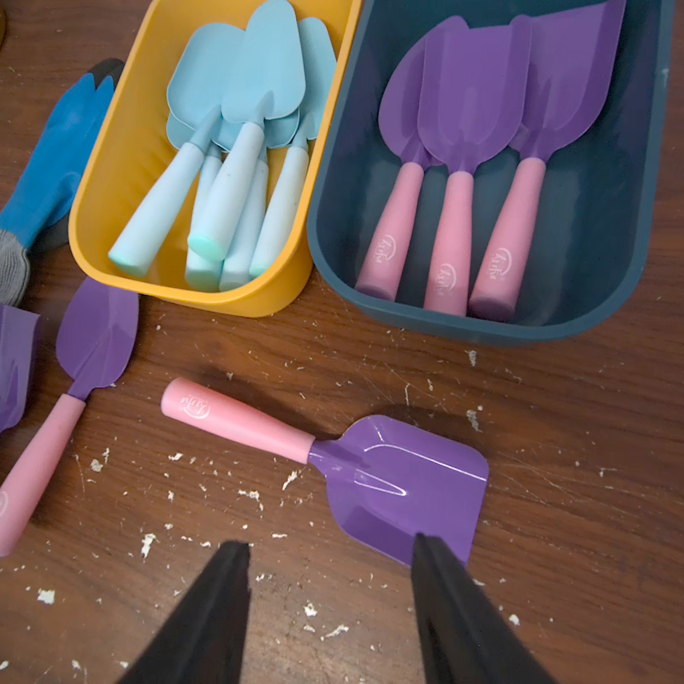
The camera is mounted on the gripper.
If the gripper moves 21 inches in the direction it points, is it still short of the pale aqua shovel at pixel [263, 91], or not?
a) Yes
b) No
b
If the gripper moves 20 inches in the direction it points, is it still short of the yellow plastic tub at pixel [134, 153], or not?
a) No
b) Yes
a
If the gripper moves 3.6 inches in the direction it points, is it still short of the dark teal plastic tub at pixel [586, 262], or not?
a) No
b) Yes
b
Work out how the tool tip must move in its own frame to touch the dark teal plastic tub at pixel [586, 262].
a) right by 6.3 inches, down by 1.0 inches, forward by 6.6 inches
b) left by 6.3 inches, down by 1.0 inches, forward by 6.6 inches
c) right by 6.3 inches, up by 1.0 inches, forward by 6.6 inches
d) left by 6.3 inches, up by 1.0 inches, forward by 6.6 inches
c
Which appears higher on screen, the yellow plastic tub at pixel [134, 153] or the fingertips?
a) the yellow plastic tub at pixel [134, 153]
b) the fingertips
a
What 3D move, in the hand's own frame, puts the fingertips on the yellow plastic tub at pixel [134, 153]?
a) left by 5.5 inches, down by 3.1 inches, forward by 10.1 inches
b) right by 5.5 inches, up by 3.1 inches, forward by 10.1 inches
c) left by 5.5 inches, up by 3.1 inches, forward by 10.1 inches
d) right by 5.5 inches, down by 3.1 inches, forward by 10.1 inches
c
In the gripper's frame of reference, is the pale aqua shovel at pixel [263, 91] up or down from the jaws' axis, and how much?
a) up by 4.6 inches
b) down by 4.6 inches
a
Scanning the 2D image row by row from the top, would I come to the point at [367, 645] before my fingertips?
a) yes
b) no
b
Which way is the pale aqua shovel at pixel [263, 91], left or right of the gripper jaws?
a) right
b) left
b
